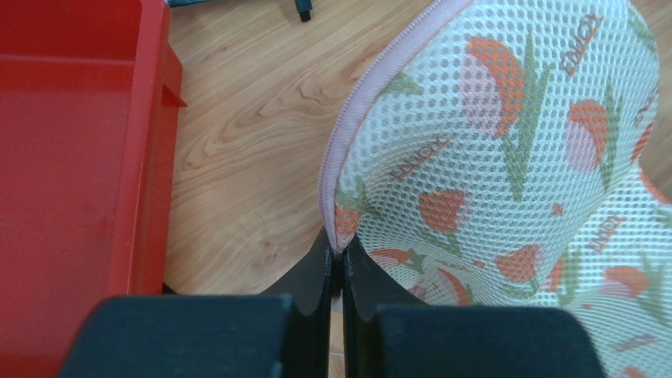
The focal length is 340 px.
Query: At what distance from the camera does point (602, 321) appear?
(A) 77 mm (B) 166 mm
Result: B
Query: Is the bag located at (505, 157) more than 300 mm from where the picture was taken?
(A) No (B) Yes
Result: A
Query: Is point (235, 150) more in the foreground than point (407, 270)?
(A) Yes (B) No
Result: B
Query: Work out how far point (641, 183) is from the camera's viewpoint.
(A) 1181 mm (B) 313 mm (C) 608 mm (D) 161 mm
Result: D
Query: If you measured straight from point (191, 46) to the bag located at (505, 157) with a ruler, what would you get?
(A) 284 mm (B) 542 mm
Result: A
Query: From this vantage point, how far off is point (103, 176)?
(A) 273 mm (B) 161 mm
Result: A
